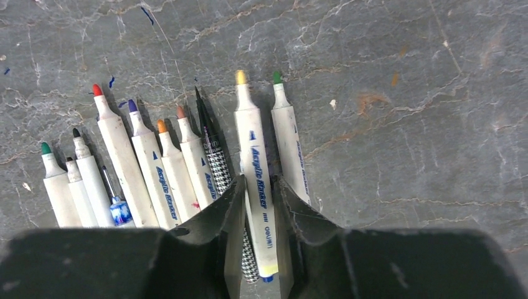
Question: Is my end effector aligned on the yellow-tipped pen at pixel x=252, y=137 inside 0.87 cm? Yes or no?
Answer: No

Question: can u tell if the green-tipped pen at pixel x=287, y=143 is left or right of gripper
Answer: I'm going with right.

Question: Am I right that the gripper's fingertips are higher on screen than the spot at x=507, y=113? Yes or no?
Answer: No.

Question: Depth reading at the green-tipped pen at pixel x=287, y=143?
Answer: 15.4 cm from the camera.

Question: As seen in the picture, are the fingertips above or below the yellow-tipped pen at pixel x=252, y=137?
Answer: The fingertips appear below the yellow-tipped pen at pixel x=252, y=137 in the picture.

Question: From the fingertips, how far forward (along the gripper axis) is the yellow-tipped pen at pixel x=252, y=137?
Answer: 1.3 cm more.

